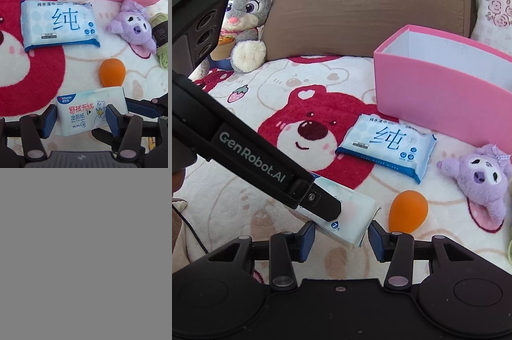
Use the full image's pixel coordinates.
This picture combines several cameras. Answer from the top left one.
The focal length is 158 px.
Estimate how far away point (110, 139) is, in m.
0.145
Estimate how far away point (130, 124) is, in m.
0.090
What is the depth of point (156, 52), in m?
0.314
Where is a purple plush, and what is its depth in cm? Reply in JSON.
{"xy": [133, 32], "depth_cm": 26.6}
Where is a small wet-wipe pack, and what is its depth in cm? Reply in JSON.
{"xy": [92, 110], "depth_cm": 15.2}
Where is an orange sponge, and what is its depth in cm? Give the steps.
Position in the image: (112, 72)
Endpoints: (98, 73), (126, 71)
Size in pixels = sqrt((126 - 98)^2 + (73 - 71)^2) = 28 px
Actual size ≈ 4.2 cm
Depth = focal length * actual size / size in pixels = 158 * 4.2 / 28 = 23.7 cm
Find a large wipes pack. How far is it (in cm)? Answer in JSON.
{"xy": [59, 24], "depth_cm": 22.2}
